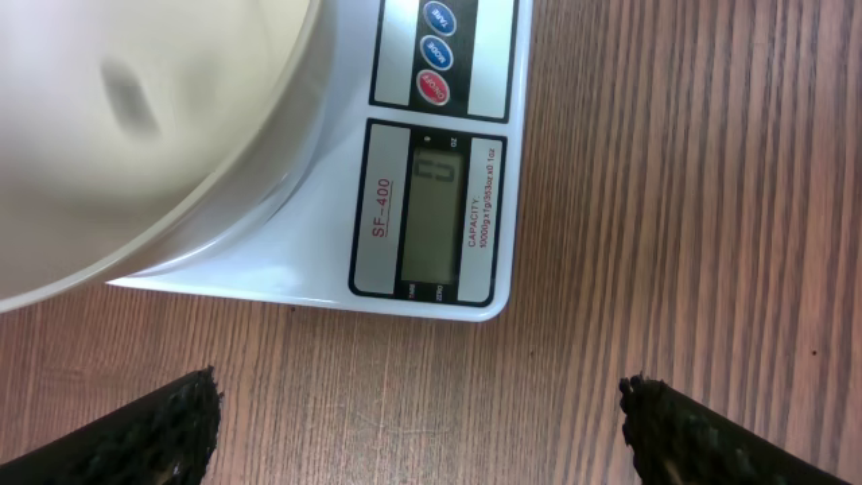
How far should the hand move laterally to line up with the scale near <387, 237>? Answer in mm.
left 17 mm
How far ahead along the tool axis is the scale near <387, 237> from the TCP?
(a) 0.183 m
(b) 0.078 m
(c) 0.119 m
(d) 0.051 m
b
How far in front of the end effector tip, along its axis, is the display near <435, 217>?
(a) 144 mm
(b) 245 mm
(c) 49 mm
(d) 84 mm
d
